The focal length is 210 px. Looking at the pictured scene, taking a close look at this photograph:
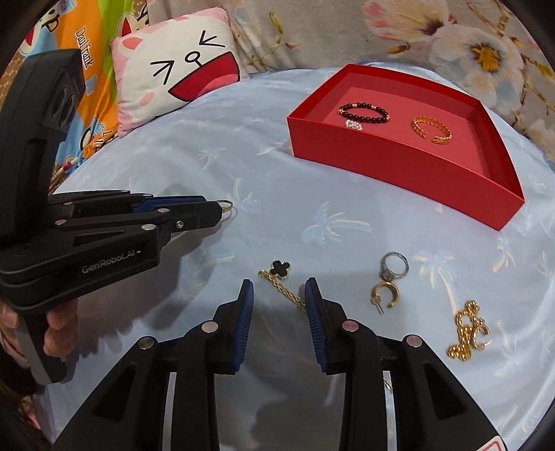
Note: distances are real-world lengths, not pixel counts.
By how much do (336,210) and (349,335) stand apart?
111mm

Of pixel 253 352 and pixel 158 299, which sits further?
pixel 158 299

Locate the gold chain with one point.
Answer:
(288, 293)

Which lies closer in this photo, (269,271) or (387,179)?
(269,271)

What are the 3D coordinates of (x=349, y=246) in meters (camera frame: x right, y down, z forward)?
(0.049, 0.009, 0.143)

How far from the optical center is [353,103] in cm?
27.0

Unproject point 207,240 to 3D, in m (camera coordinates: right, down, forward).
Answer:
(-0.055, 0.006, 0.160)

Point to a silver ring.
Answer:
(394, 265)

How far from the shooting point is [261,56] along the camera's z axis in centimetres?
45.0

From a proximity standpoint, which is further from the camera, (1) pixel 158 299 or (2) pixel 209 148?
(2) pixel 209 148

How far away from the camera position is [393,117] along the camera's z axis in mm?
238

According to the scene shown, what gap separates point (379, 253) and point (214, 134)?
0.267m

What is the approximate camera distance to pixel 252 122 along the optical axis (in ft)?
0.944

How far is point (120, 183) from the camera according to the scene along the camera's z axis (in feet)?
0.793

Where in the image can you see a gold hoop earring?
(385, 293)

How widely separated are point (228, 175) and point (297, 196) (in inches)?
3.11

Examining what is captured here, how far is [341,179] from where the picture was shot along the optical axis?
0.186 meters

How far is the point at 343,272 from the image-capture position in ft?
0.433

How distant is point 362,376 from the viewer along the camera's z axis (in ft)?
0.168

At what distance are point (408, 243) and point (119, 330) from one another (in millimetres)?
227
